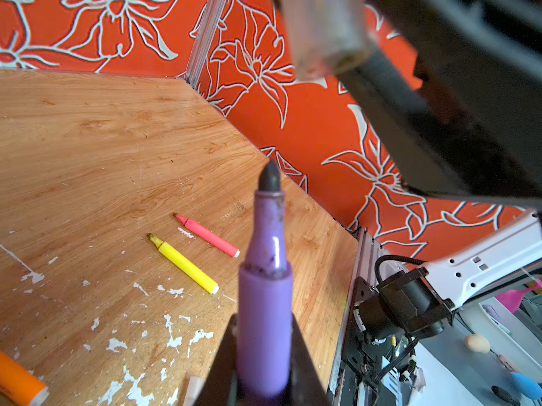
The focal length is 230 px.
How do the purple pen at 265,316 and the spot at 141,303 compare, which is closer to the camera?
The purple pen at 265,316
In this picture, how far from the camera is the yellow pen at 185,264?
314 millimeters
At what distance from the camera does the table at 66,140 appear?
341 millimeters
